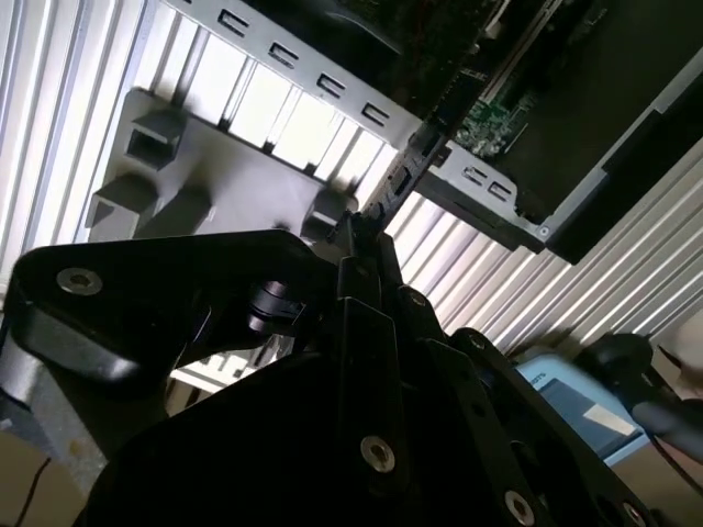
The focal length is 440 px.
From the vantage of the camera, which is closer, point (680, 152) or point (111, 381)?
point (111, 381)

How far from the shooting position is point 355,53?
0.19 meters

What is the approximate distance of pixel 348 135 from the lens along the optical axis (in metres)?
0.36

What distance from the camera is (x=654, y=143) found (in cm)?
19.6

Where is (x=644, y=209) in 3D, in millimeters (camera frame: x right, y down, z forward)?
(267, -49, 390)

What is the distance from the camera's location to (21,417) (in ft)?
0.24

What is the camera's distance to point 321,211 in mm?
348

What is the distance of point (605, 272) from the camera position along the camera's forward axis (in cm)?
42.3

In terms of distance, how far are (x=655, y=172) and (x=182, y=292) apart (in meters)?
0.22

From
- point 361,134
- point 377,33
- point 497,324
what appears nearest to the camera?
point 377,33

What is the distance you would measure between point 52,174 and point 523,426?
421 millimetres

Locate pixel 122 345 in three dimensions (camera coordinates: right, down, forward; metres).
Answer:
(-0.034, 0.012, 0.064)

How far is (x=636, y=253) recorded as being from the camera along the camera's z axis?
16.16 inches

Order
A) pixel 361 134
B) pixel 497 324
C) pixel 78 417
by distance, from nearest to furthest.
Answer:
1. pixel 78 417
2. pixel 361 134
3. pixel 497 324

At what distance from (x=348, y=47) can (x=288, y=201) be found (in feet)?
0.65

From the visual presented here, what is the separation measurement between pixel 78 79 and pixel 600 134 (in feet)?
1.20

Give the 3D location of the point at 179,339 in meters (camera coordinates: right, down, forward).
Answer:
(-0.028, 0.013, 0.070)

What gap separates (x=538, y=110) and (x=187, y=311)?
0.33 meters

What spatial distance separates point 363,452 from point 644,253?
448mm

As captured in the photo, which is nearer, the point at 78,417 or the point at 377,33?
the point at 78,417

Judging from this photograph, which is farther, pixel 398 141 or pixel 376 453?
pixel 398 141

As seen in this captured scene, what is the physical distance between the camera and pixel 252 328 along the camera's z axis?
0.10 meters

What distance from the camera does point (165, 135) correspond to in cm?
31.7
